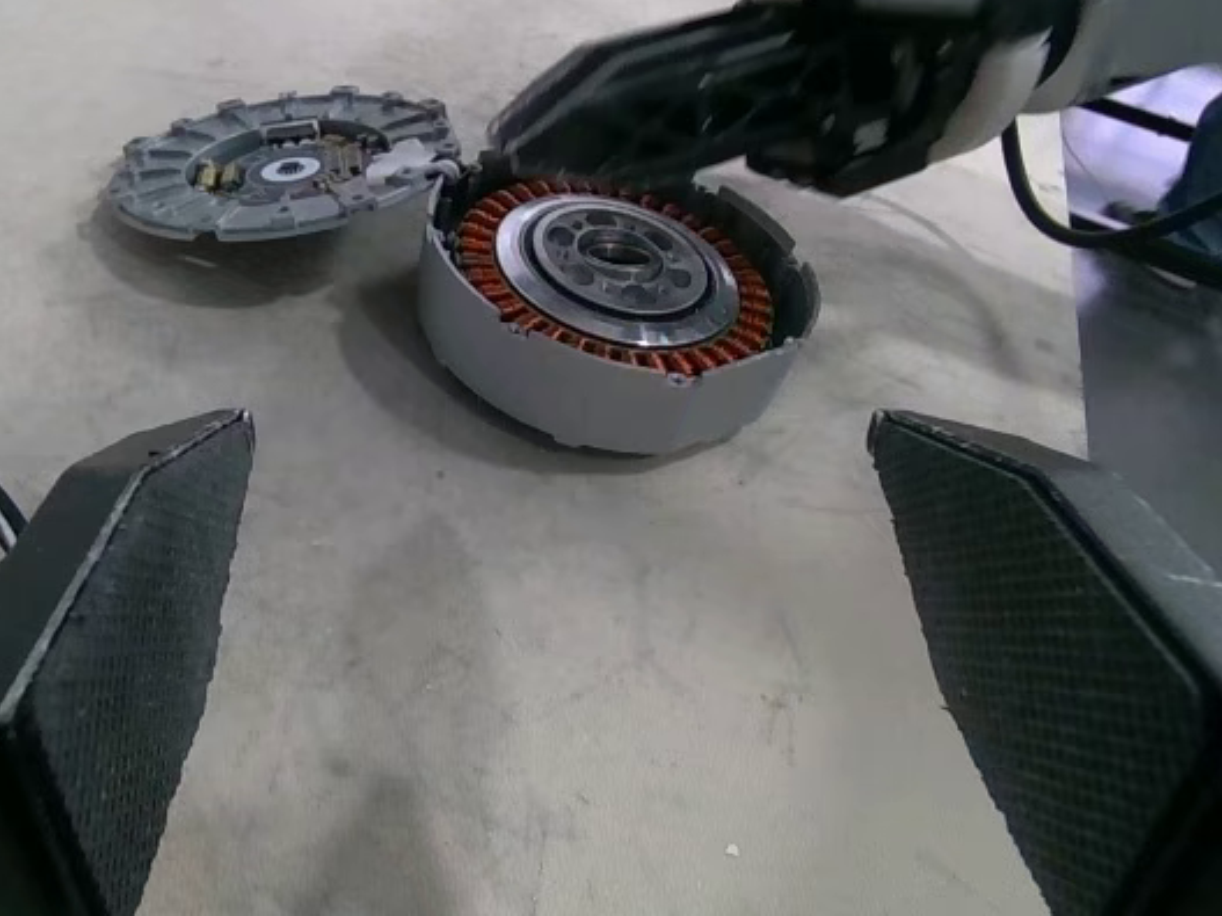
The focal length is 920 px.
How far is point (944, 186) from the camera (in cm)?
33.5
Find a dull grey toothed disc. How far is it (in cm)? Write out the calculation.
Position in the image: (279, 168)
Opposite edges: (106, 188), (456, 143)
Apparent span = √((456 − 106)² + (188 − 143)²) = 353 px
Actual span ≈ 8.7 cm
Depth = focal length × actual span ÷ apparent span = 920 × 8.7 ÷ 353 = 22.7 cm
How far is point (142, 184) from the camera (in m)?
0.225
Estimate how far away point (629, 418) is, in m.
0.190
